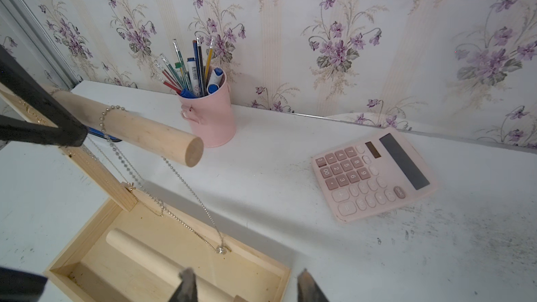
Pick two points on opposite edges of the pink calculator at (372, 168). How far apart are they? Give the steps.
Actual size ≈ 11.8 cm
Edge pixels: (361, 140), (388, 210)
Apparent size = √((388 - 361)² + (210 - 140)²) = 75 px
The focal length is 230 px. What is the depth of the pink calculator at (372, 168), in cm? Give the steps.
Depth = focal length · actual size / apparent size = 230 · 11.8 / 75 = 36.2 cm
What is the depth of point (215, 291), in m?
0.171
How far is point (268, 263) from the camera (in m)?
0.284
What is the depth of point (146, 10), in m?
0.473
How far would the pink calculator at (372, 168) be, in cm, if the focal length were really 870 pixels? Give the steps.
Depth = focal length · actual size / apparent size = 870 · 11.8 / 75 = 136.9 cm
